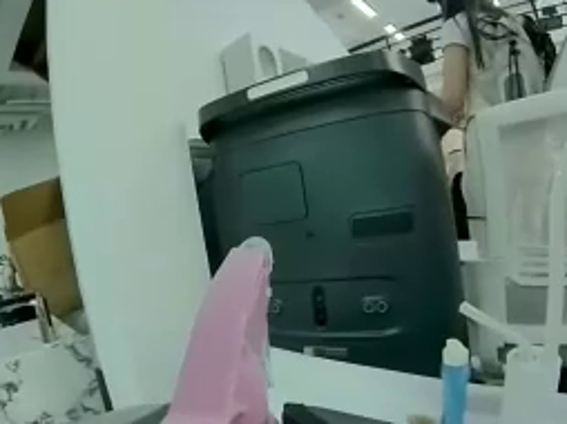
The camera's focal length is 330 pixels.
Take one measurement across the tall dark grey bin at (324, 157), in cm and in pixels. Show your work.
True size ≈ 53.0 cm
Edge pixels: (213, 229), (451, 208)
Size in the image = √((451 - 213)² + (229 - 208)²) = 239 px
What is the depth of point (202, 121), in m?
0.724
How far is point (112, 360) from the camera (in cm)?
71.9
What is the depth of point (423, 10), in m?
4.407
